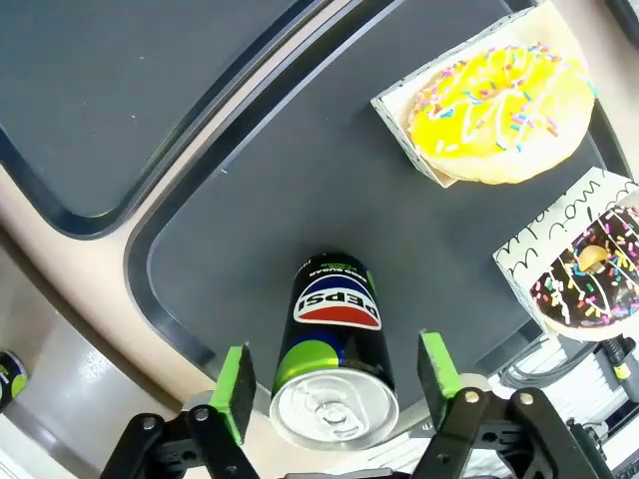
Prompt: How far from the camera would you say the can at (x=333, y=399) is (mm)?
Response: approximately 137 millimetres

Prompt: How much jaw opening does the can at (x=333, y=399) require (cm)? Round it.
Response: approximately 5 centimetres

